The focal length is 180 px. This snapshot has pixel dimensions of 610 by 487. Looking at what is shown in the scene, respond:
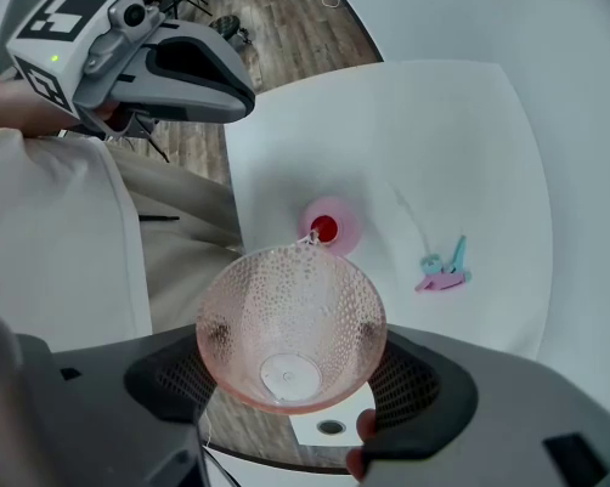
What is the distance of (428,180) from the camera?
24.9cm

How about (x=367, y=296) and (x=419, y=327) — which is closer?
(x=367, y=296)

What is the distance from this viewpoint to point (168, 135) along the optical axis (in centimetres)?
123.6

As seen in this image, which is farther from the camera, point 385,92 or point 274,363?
point 385,92

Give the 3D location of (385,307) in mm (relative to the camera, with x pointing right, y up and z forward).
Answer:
(131, -105, 281)

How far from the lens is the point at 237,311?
75mm

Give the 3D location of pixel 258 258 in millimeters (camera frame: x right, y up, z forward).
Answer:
(-20, -6, 78)

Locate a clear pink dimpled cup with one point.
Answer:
(291,324)

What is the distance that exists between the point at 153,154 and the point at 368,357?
2.016 m

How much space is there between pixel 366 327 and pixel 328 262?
0.031m

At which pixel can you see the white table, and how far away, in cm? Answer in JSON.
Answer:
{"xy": [444, 132], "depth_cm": 23.4}

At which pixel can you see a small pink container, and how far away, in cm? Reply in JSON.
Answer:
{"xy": [329, 228], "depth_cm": 13.7}

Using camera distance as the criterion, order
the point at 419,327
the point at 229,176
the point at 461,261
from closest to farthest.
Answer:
the point at 461,261
the point at 419,327
the point at 229,176

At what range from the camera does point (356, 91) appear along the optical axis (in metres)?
0.252

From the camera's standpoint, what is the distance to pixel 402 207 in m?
0.261

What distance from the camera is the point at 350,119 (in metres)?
0.261

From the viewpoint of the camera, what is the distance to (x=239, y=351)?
7.1 cm

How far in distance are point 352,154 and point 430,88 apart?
0.652 ft

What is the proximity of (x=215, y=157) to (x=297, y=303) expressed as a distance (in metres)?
1.435

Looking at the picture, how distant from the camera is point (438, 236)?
25.5 cm
